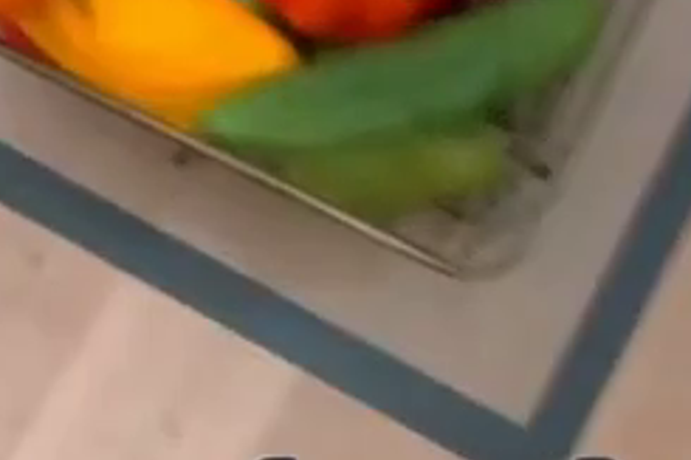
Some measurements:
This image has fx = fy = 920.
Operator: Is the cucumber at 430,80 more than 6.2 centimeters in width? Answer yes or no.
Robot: no
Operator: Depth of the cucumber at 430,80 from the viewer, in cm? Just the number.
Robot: 33.1
